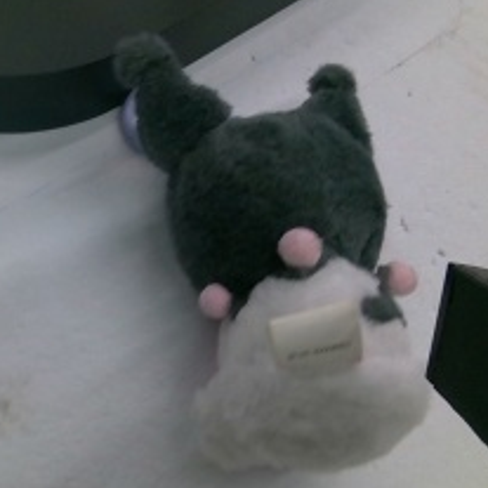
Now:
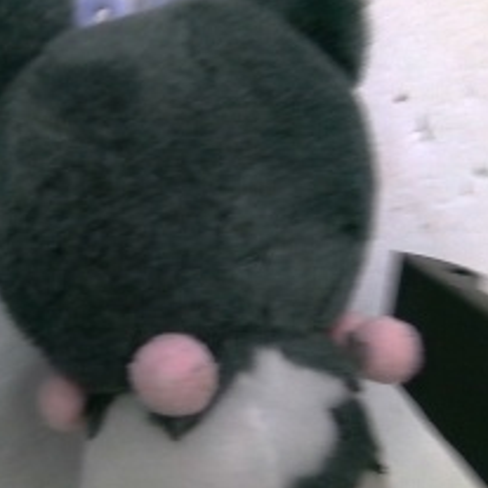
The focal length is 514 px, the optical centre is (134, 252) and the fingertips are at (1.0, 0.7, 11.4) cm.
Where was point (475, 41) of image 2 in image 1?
[427, 183]
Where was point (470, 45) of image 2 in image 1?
[425, 185]
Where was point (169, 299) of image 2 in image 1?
[299, 213]
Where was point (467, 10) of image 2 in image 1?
[421, 167]
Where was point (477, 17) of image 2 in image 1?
[427, 171]
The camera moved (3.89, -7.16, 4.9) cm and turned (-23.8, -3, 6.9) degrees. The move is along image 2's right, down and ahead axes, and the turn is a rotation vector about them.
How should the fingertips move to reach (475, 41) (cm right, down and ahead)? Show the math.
In image 1: (427, 183)
Lens distortion: small
Without the rotation = (427, 183) rotated by (23.8, 3, -6.9) degrees = (495, -118)
Disparity in y = -118 − 41 = -159 px
Pixels from centre = -118 − 252 = -370 px
Depth = (focal length × move down − pixels from centre × move ahead) ÷ disparity = (514 × (-7.16) − (-370) × 4.9) ÷ (-159) = (-3680.24 − (-1813)) ÷ (-159) = -1867.24 ÷ (-159) = 11.7 cm
Right of the camera = (x − centre x) × depth ÷ focal length = (475 − 134) × 11.7 ÷ 514 = 7.8 cm
Down from the camera = (y − centre y) × depth ÷ focal length = (41 − 252) × 11.7 ÷ 514 = -4.8 cm
From the fingertips = (right, down, depth) − fingertips = (7.8, -4.8, 11.7) − (1.0, 0.7, 11.4) = (6.8, -5.5, 0.3) cm
Between the fingers? no
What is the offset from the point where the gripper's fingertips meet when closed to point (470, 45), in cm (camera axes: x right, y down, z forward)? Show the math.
In image 1: (425, 185)
Lens distortion: small
Without the rotation = (425, 185) rotated by (23.8, 3, -6.9) degrees = (492, -114)
Disparity in y = -114 − 45 = -159 px
Pixels from centre = -114 − 252 = -366 px
Depth = (focal length × move down − pixels from centre × move ahead) ÷ disparity = (514 × (-7.16) − (-366) × 4.9) ÷ (-159) = (-3680.24 − (-1793.4)) ÷ (-159) = -1886.84 ÷ (-159) = 11.9 cm
Right of the camera = (x − centre x) × depth ÷ focal length = (470 − 134) × 11.9 ÷ 514 = 7.8 cm
Down from the camera = (y − centre y) × depth ÷ focal length = (45 − 252) × 11.9 ÷ 514 = -4.8 cm
From the fingertips = (right, down, depth) − fingertips = (7.8, -4.8, 11.9) − (1.0, 0.7, 11.4) = (6.8, -5.5, 0.5) cm
Between the fingers? no
